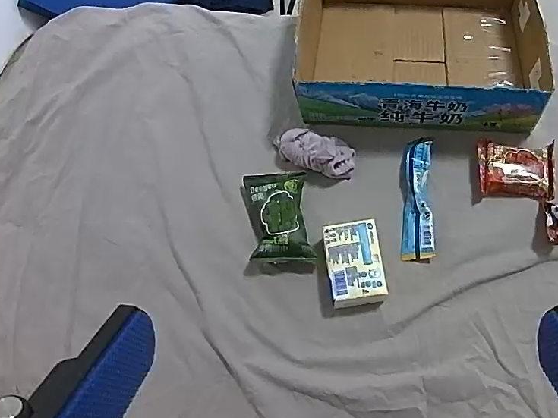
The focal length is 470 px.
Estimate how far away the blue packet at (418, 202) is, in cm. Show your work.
Physical size ≈ 15.5 cm
Opposite edges: (418, 139), (418, 259)
Apparent size = 259 − 139 = 120 px
Depth = focal length × physical size / apparent size = 470 × 15.5 / 120 = 60.7 cm
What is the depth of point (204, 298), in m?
0.531
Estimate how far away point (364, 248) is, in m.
0.525
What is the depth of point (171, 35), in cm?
73.1
